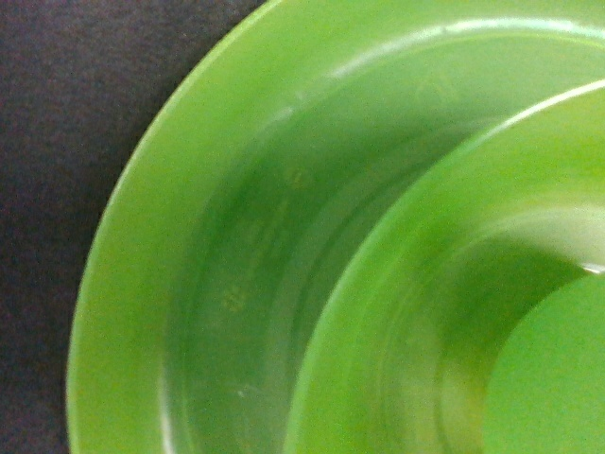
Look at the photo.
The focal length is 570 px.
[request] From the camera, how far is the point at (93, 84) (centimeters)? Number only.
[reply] 13.3
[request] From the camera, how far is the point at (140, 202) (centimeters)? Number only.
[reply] 11.6
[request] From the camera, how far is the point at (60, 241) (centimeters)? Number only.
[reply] 13.3
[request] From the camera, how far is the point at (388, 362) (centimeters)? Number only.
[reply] 12.7
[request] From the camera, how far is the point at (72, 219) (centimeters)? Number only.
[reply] 13.3
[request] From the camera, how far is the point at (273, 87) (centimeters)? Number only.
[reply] 12.2
